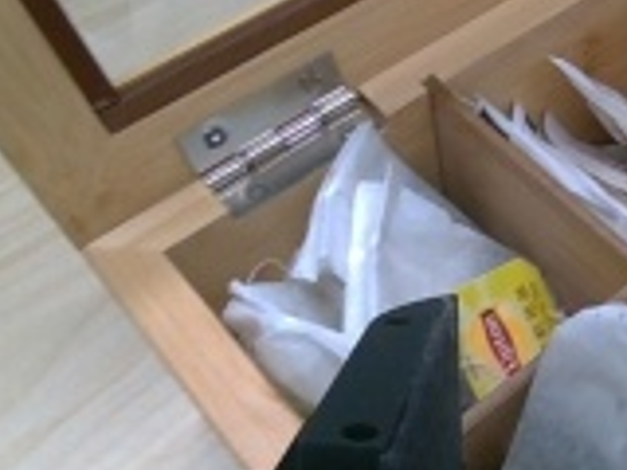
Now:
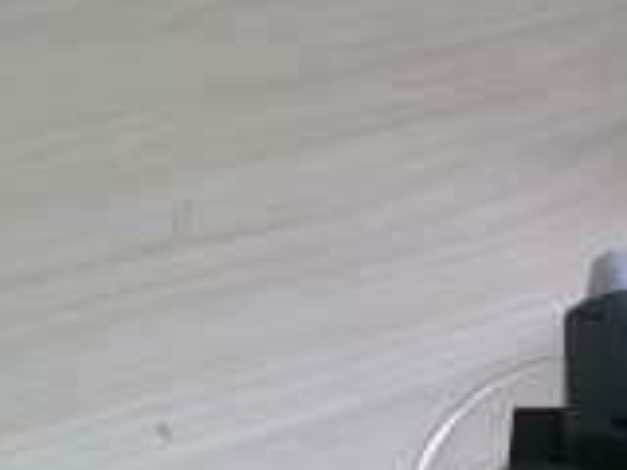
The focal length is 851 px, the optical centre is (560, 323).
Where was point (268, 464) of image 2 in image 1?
out of view
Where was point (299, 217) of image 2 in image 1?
out of view
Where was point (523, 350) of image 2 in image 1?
out of view
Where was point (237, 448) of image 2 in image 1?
out of view
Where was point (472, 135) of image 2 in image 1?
out of view
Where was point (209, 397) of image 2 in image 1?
out of view
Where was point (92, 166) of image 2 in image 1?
out of view
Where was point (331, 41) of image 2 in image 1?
out of view
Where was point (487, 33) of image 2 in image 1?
out of view
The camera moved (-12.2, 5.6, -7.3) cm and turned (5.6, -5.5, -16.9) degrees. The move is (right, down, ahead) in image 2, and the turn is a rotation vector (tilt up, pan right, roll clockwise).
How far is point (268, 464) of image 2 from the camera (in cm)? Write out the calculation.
Same point in image 1: out of view, so can't triangulate
Depth ≈ 23.9 cm
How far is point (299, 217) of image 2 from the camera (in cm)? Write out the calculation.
Same point in image 1: out of view, so can't triangulate
Depth ≈ 29.2 cm
